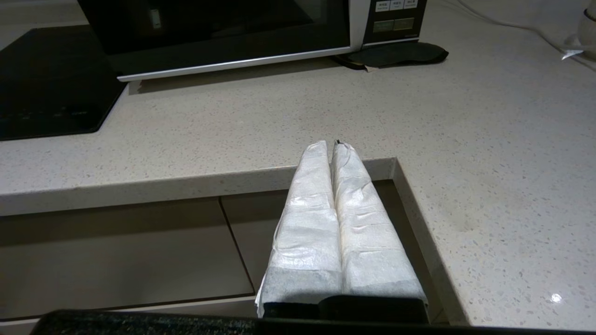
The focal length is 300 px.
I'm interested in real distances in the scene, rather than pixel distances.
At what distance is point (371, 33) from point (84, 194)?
18.11 inches

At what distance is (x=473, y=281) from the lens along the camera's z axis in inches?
9.48

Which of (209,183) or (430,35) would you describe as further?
(430,35)

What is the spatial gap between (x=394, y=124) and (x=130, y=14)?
378 millimetres

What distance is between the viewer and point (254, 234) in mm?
422

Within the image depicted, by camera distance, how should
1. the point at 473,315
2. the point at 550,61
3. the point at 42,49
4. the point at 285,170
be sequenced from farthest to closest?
the point at 42,49 > the point at 550,61 > the point at 285,170 > the point at 473,315

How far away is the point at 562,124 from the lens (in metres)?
0.362

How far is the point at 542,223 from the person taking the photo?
0.273 metres

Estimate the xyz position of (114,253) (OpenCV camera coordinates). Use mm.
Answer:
(-264, 122, 423)

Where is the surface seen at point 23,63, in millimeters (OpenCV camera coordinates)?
(-594, -226, 635)

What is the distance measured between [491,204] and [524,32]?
433mm

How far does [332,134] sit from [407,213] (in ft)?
0.438

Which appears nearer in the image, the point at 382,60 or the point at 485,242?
the point at 485,242

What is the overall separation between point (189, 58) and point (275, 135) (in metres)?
0.189

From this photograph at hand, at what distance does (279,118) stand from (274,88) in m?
0.081

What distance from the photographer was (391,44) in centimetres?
49.1

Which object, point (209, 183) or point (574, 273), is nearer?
point (574, 273)

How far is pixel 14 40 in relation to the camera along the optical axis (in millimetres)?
717

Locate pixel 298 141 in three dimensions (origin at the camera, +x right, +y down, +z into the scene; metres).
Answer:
(-0.001, -0.034, 0.376)

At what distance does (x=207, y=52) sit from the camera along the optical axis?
444 mm

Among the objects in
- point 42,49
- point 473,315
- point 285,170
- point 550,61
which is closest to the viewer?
point 473,315

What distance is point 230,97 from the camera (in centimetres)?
46.4

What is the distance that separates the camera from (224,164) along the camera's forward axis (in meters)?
0.357
